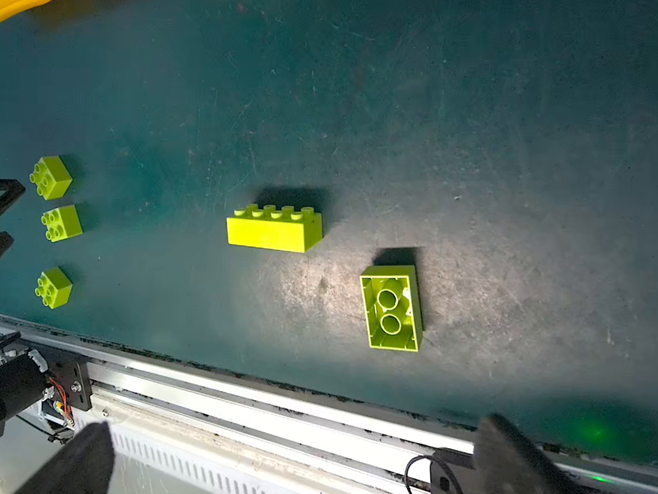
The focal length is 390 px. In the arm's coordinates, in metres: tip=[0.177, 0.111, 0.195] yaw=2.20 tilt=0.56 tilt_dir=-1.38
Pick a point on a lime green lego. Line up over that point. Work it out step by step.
Lime green lego: pixel (389, 288)
Going straight down, the gripper lands at: (417, 240)
Gap right in the image ≈ -0.011 m
Gap up in the image ≈ -0.025 m
Image right, in the arm's axes = (cos(yaw), sin(yaw)) = (cos(2.20), sin(2.20)) = (-0.589, 0.808)
Image up, in the arm's axes = (-sin(yaw), cos(yaw)) = (-0.808, -0.589)
Move = gap right × image right + gap up × image up = -0.011 × (-0.589, 0.808) + (-0.025) × (-0.808, -0.589) = (0.027, 0.006) m
New position = tip + move = (0.177, 0.111) + (0.027, 0.006) = (0.204, 0.117) m
Length of the move = √(0.027² + 0.006²) = 0.028 m
Lined up before the move (within 0.02 m)? 0.028 ≥ 0.02, so no
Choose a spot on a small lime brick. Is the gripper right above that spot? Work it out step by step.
Small lime brick: pixel (49, 176)
Going straight down, the gripper lands at: (417, 240)
Gap right in the image ≈ -0.368 m
Gap up in the image ≈ 0.017 m
Image right, in the arm's axes = (cos(yaw), sin(yaw)) = (cos(2.20), sin(2.20)) = (-0.589, 0.808)
Image up, in the arm's axes = (-sin(yaw), cos(yaw)) = (-0.808, -0.589)
Move = gap right × image right + gap up × image up = -0.368 × (-0.589, 0.808) + 0.017 × (-0.808, -0.589) = (0.203, -0.307) m
New position = tip + move = (0.177, 0.111) + (0.203, -0.307) = (0.380, -0.196) m
Length of the move = √(0.203² + (-0.307)²) = 0.368 m
Lined up (within 0.02 m)? 0.368 ≥ 0.02, so no
